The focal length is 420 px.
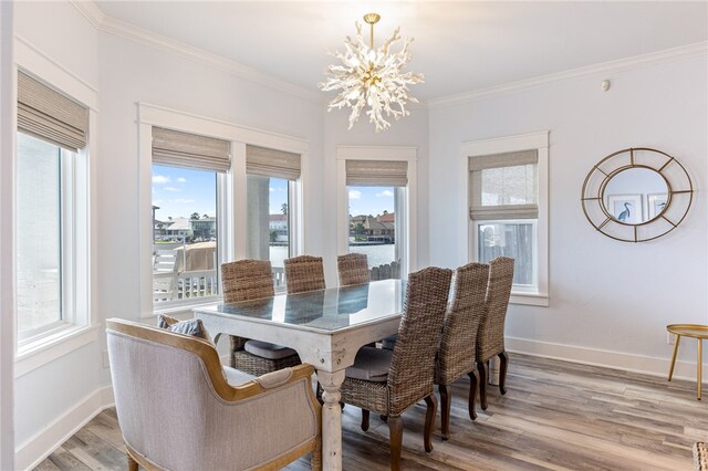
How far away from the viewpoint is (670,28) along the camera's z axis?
11.0 feet

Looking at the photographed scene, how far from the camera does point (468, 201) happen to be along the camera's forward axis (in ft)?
16.2

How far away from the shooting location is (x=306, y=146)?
187 inches

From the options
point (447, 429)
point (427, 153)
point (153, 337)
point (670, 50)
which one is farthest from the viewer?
point (427, 153)

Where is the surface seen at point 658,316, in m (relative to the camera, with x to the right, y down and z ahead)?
(2.76, 0.74, 3.85)

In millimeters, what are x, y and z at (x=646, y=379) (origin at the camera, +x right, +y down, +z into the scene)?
(2556, 1261, 3709)

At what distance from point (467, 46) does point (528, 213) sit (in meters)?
1.90

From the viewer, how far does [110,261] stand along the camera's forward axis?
314 cm

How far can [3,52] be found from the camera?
0.45 m

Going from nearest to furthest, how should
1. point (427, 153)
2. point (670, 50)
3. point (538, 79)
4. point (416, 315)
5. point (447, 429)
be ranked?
point (416, 315), point (447, 429), point (670, 50), point (538, 79), point (427, 153)

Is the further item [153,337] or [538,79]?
[538,79]

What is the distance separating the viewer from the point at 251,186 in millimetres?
4355

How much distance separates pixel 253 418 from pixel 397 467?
0.90 meters

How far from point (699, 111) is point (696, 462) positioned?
3.41 m

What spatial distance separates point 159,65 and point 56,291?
192 cm

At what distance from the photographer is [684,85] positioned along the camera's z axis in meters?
3.74

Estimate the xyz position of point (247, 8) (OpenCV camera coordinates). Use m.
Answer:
(-0.75, -1.60, 3.00)

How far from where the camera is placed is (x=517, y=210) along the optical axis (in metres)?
4.64

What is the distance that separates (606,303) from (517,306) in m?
0.85

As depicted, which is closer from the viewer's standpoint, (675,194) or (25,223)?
(25,223)

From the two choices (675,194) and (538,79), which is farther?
(538,79)

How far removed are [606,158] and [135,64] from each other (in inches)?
167

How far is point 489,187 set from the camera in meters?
4.85
